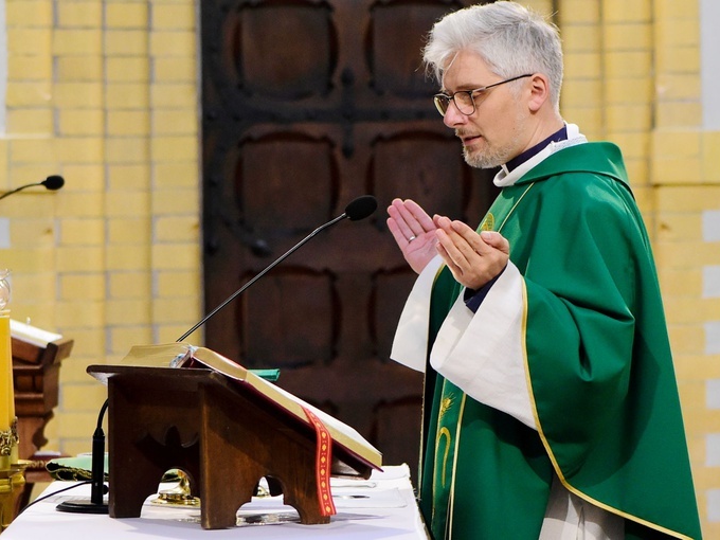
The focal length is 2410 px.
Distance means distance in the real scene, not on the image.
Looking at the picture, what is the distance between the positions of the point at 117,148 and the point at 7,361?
6836 mm

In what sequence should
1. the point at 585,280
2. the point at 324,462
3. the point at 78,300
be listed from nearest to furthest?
1. the point at 324,462
2. the point at 585,280
3. the point at 78,300

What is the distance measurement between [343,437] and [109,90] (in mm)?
7201

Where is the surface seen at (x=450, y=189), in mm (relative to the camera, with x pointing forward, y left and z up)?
(11467, -431, 385)

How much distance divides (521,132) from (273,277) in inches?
235

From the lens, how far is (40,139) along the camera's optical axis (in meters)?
10.9

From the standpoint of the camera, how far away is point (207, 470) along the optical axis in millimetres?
3923

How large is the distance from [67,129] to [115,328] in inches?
36.9

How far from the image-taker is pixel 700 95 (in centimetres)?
1091

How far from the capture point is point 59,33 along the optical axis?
1098 cm

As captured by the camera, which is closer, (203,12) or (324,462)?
(324,462)

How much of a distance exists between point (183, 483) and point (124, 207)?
6522 millimetres

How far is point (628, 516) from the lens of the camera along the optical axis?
4.75 metres

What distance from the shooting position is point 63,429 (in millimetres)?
10937

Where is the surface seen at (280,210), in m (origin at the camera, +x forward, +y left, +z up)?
(11.32, 0.38, 0.28)

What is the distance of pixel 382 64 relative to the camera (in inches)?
449

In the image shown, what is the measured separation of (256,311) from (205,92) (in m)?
1.06

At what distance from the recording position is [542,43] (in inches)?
215

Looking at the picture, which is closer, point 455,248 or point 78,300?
point 455,248

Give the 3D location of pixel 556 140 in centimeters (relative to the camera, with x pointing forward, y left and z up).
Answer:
(555, -45, 30)

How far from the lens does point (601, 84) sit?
36.6 feet

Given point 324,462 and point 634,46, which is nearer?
point 324,462

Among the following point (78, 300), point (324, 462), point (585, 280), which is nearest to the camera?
point (324, 462)
